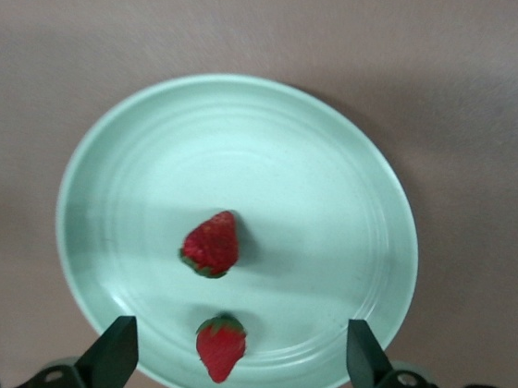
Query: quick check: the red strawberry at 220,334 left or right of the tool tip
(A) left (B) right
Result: A
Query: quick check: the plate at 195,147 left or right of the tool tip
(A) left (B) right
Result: A
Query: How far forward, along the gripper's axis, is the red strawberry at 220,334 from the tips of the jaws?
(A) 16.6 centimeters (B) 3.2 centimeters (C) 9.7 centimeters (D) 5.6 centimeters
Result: D
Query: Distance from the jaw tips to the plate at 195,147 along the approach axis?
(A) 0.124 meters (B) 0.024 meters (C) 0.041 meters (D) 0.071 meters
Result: C
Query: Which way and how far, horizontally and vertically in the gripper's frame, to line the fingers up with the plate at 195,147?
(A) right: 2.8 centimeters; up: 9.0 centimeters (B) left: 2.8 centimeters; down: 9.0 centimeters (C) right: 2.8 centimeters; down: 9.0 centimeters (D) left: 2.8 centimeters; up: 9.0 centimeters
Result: D
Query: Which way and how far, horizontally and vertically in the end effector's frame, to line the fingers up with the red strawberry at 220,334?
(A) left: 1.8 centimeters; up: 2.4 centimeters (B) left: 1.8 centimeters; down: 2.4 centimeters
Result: B
